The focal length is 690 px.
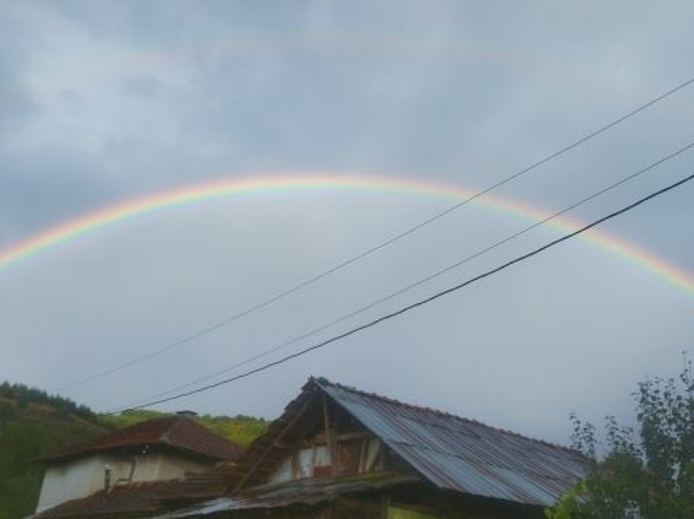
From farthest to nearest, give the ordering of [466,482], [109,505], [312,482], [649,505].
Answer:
[109,505] → [312,482] → [466,482] → [649,505]

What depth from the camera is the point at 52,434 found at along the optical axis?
4332cm

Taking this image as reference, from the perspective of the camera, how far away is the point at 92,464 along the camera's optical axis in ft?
98.0

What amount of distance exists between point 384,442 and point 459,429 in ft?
17.8

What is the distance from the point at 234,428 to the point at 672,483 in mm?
48917

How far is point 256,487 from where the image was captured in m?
17.9

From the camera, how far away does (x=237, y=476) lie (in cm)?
1830

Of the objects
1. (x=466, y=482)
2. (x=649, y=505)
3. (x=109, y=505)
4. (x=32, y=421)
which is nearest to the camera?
(x=649, y=505)

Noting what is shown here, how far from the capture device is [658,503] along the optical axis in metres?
7.01

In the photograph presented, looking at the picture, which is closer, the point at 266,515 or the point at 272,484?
the point at 266,515

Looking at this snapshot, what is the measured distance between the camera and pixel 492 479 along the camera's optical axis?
14.7 meters

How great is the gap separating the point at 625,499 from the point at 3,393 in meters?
49.0

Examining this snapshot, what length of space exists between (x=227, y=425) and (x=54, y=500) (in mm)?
24993

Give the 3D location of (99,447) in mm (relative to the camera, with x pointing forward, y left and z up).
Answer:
(29386, 10624, -8095)

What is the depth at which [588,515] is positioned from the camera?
762 cm

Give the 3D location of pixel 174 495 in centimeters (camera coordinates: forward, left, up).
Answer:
(1981, 497, -683)

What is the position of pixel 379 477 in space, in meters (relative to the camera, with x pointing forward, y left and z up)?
(13.89, -0.65, -4.40)

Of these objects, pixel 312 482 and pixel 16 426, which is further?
pixel 16 426

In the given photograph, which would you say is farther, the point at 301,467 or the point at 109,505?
the point at 109,505

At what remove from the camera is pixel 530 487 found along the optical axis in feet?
50.3

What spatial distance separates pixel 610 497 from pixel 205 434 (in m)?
26.1

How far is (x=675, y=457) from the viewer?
24.2 feet

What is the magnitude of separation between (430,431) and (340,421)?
2.26 meters
